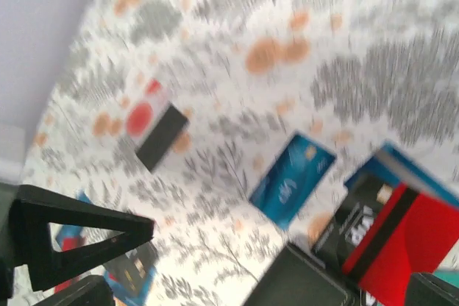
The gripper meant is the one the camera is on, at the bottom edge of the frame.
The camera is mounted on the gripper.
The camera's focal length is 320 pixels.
remaining stroke from the jaw tips to the red credit card located at (419, 226): 13.2 cm.
left or right from the jaws to the red credit card located at (419, 226): Right.
